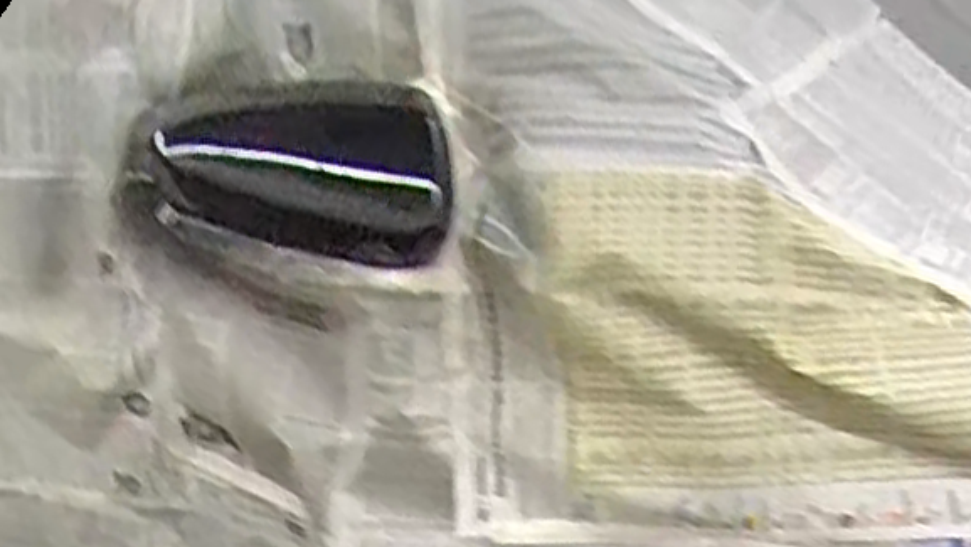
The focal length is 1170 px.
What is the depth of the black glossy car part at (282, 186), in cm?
96.9
